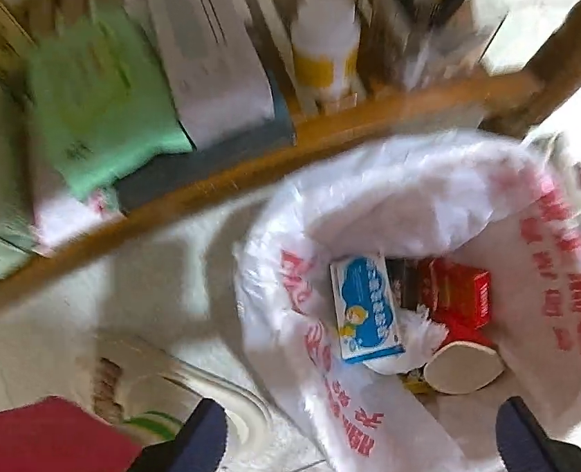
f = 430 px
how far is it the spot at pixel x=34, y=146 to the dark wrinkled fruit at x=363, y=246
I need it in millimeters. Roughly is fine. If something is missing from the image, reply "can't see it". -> can't see it
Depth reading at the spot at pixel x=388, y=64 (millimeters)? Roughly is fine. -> approximately 322 mm
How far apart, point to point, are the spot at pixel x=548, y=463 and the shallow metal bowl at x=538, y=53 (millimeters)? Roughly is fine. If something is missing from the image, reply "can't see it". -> can't see it
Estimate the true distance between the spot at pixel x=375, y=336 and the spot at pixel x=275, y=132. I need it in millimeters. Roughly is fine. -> approximately 207 mm
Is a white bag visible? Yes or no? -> yes
